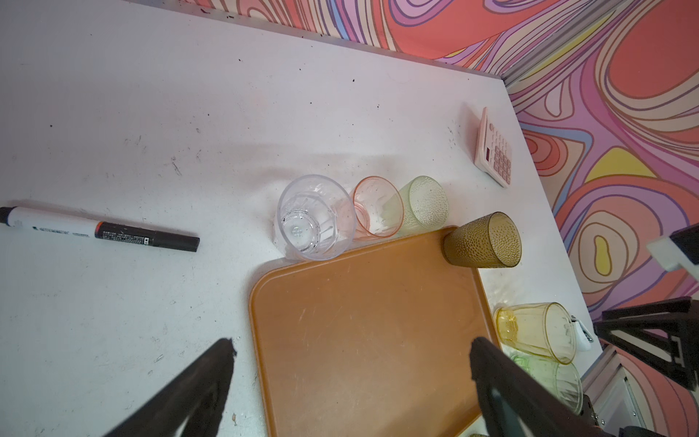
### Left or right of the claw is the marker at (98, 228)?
left

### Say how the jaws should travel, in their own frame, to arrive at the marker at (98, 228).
23.0 cm left, 2.3 cm down and 13.7 cm forward

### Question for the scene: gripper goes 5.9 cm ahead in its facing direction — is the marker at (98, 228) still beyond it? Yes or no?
yes

